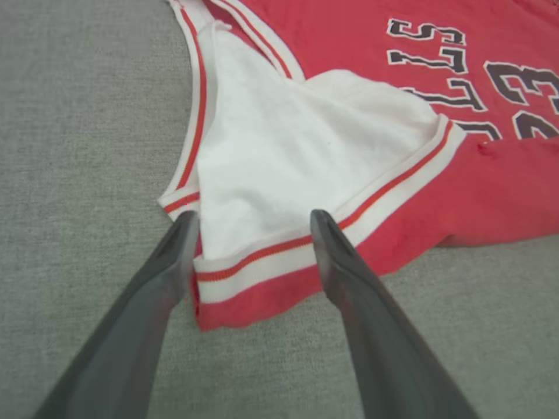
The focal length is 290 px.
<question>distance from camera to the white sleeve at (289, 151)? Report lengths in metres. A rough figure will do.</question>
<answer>0.14</answer>
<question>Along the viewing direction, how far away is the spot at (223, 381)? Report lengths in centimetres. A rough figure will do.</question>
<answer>11</answer>
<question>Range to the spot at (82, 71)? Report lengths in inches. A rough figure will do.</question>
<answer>5</answer>
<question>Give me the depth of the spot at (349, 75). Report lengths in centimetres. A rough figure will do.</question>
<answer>17</answer>
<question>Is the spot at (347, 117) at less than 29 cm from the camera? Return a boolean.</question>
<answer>True</answer>
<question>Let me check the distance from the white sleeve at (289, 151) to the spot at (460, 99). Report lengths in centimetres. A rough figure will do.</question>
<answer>13</answer>
